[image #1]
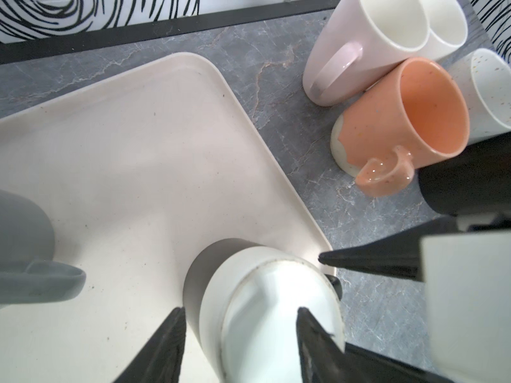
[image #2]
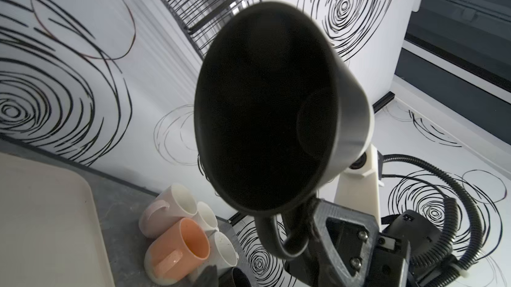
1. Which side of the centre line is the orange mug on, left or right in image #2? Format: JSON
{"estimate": "left"}
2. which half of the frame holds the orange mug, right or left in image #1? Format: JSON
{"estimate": "right"}
